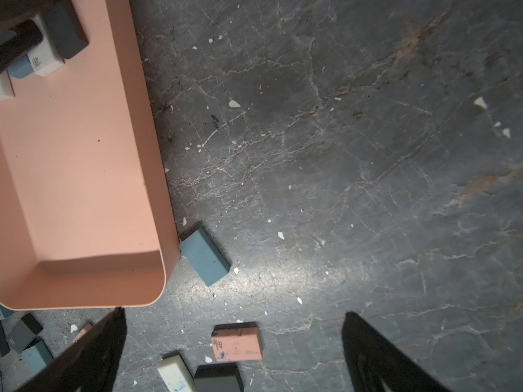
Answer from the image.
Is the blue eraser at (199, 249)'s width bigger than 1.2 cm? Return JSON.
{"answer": true}
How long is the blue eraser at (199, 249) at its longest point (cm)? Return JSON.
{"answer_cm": 4.4}
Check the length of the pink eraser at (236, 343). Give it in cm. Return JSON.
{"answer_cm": 4.6}
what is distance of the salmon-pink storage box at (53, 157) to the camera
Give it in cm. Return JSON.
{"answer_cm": 21.3}
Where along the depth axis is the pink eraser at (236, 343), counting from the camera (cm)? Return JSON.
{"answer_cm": 20.1}
